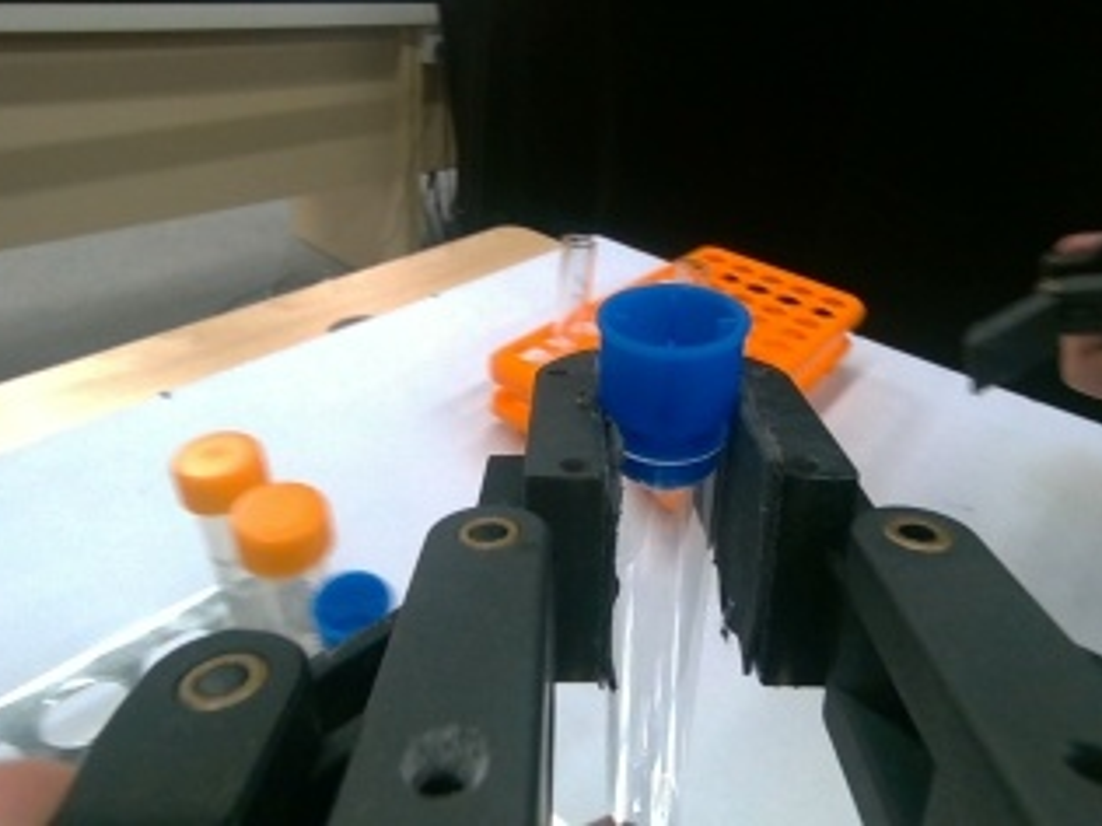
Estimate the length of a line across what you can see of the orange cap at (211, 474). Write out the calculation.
Actual size ≈ 2.1 cm
Endpoints: (181, 499), (254, 440)
Size in pixels = √((254 − 181)² + (499 − 440)²) = 94 px
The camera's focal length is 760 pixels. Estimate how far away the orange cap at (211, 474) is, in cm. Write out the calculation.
Depth = focal length × actual size / size in pixels = 760 × 2.1 / 94 = 17.0 cm
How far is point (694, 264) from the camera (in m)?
0.529
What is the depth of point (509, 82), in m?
1.428
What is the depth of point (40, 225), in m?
1.363
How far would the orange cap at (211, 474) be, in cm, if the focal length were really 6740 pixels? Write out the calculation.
Depth = focal length × actual size / size in pixels = 6740 × 2.1 / 94 = 150.6 cm
